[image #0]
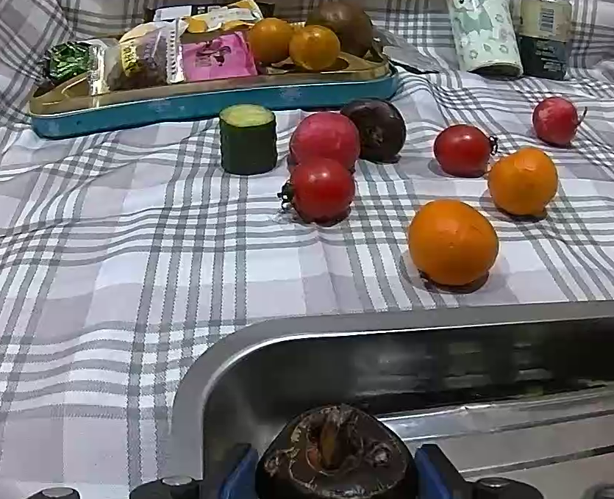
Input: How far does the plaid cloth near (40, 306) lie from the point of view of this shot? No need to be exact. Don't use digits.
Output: twenty-three centimetres
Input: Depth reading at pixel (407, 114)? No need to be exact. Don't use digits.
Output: thirty-nine centimetres
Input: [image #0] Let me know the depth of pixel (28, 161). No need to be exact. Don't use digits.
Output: thirty-six centimetres
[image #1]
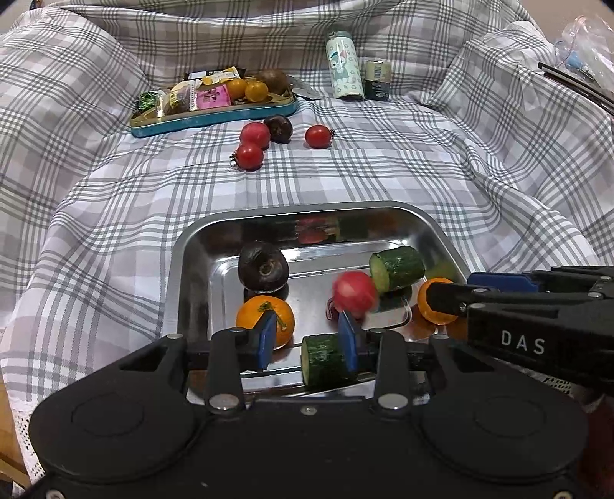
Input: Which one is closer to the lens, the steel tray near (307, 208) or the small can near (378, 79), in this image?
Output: the steel tray
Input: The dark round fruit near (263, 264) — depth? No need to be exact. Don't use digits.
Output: twenty-three centimetres
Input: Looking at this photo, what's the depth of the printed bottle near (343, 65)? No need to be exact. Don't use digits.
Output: forty-nine centimetres
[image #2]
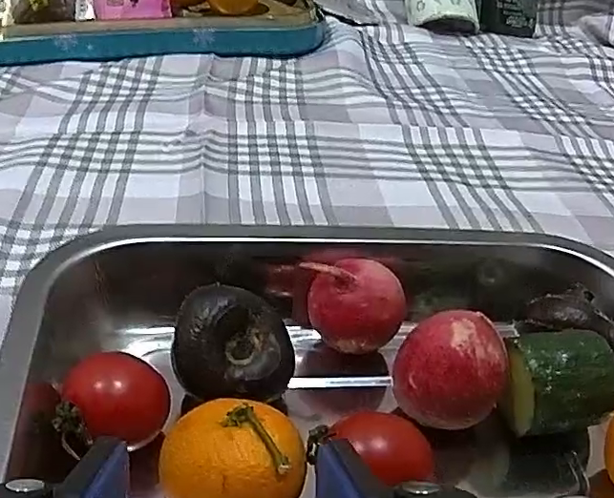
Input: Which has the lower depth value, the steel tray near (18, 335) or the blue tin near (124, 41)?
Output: the steel tray
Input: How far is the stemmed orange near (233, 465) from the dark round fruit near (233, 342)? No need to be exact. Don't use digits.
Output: six centimetres
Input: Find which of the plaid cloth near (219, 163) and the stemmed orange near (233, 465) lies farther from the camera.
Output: the plaid cloth
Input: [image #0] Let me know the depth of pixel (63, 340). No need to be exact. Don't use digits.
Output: twenty-two centimetres
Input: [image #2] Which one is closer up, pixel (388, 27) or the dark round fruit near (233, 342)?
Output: the dark round fruit near (233, 342)
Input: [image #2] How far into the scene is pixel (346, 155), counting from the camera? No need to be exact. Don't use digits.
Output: thirty-seven centimetres
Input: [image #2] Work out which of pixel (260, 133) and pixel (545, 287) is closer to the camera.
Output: pixel (545, 287)
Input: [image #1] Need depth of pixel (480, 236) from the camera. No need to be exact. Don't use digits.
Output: thirty centimetres
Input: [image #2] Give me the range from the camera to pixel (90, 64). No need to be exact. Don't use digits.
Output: forty-eight centimetres
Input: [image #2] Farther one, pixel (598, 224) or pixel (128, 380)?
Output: pixel (598, 224)
